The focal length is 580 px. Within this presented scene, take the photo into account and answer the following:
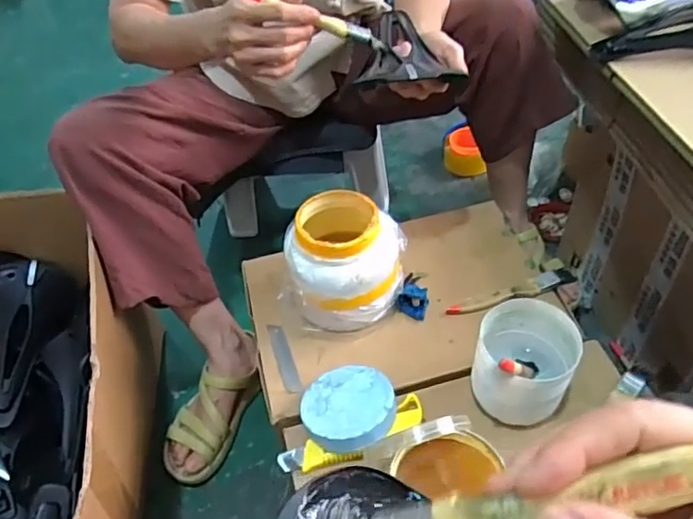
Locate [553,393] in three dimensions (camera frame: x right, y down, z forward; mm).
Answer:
(194, 125, 543)

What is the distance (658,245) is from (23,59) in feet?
5.739

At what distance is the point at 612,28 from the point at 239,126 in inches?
20.26

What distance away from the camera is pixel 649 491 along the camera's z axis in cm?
19.1

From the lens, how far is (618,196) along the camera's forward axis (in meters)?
0.809

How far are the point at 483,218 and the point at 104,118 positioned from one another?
1.621 feet

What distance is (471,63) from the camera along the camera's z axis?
77.0cm

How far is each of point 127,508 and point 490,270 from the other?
51.5 centimetres

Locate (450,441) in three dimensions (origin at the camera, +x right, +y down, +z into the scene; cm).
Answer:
(9.0, 15.6, 49.8)

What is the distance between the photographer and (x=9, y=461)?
683 millimetres

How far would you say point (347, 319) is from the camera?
657 millimetres

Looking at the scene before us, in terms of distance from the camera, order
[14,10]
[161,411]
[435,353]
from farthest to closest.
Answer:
1. [14,10]
2. [161,411]
3. [435,353]

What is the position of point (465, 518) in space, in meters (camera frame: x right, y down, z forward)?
(0.045, 0.097, 0.217)

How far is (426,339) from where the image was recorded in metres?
0.671

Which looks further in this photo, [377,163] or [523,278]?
[377,163]

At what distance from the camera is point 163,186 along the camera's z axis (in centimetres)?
74.2

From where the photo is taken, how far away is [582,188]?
903 mm

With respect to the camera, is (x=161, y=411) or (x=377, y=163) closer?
(x=161, y=411)

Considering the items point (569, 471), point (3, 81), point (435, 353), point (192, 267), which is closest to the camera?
point (569, 471)

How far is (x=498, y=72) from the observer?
0.771 metres

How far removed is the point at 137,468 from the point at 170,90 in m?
0.512

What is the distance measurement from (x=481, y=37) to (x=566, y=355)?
1.363ft
